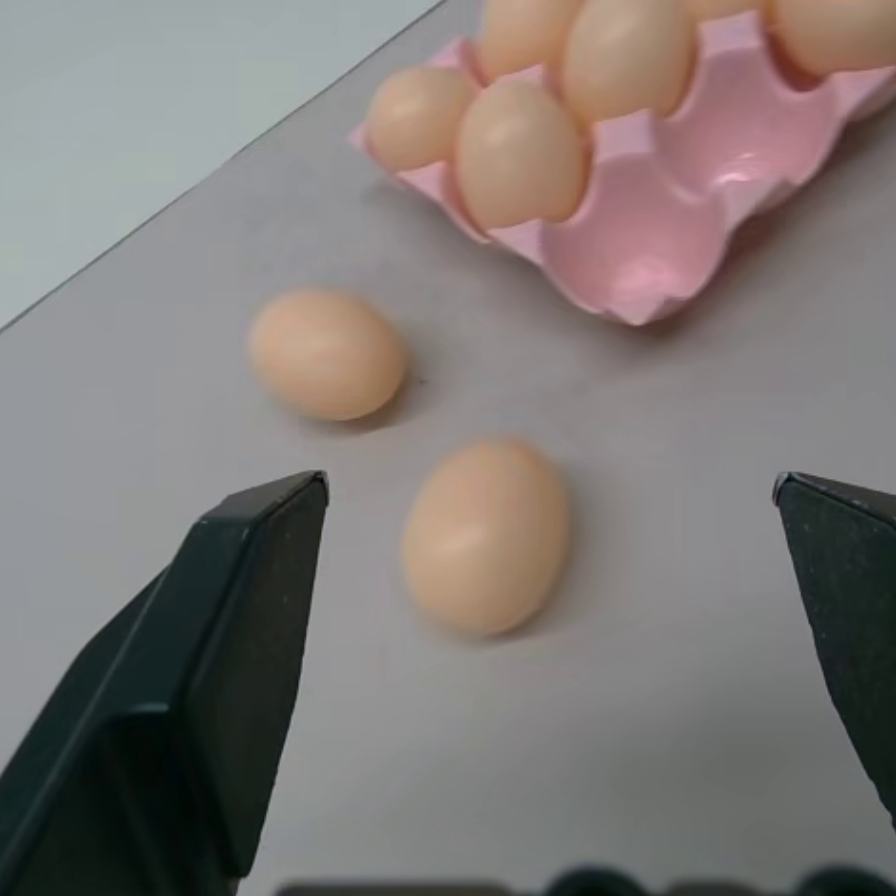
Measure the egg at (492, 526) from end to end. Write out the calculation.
Actual size ≈ 4.6 cm
Edges: (444, 624), (532, 447)
Size in pixels = sqrt((532 - 444)^2 + (624 - 447)^2) = 198 px
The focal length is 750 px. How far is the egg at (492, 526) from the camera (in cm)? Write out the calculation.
Depth = focal length * actual size / size in pixels = 750 * 4.6 / 198 = 17.4 cm
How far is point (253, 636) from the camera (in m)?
0.07
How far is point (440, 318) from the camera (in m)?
0.24
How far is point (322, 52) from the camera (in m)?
0.33
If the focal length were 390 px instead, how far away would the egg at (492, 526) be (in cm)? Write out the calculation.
Depth = focal length * actual size / size in pixels = 390 * 4.6 / 198 = 9.1 cm
